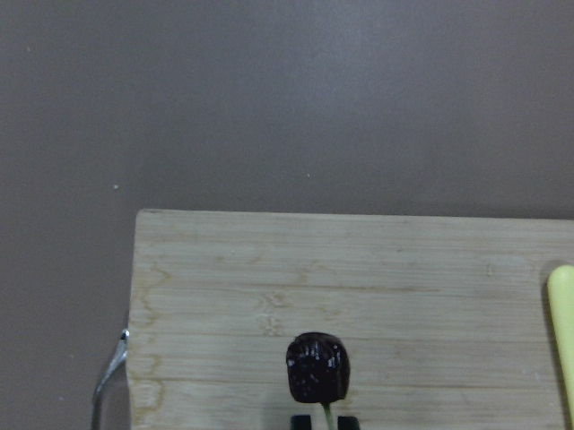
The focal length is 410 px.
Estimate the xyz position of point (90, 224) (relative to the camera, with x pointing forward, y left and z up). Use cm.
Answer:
(23.6, 11.3, -0.6)

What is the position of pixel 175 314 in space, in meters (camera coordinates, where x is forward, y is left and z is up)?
(0.213, 0.058, -0.052)

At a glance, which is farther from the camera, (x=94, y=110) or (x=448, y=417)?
(x=94, y=110)

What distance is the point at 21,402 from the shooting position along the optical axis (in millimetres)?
221

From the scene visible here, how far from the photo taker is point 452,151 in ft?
0.81

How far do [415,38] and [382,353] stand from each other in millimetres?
189

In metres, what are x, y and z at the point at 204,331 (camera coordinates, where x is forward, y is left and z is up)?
(0.212, 0.043, -0.060)

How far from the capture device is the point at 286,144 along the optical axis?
0.25m

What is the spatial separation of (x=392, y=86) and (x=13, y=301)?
25.1cm

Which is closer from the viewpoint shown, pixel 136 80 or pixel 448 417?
pixel 448 417

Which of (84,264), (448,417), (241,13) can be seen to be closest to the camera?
(448,417)

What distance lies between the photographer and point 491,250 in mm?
220

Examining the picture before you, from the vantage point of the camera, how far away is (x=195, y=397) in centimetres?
20.7

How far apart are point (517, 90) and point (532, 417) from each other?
0.606ft

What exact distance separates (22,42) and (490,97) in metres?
0.29

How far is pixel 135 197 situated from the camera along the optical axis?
23.9 centimetres

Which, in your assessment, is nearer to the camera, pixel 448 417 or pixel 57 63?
pixel 448 417

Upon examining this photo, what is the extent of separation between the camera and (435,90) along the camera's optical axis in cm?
25.2

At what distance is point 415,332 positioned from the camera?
0.699ft

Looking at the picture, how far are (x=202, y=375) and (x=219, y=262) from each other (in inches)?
2.24

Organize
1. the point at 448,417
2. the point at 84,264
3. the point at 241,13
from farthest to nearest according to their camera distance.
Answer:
the point at 241,13
the point at 84,264
the point at 448,417

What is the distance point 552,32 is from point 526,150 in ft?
0.27

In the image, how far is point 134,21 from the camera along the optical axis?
0.26 metres
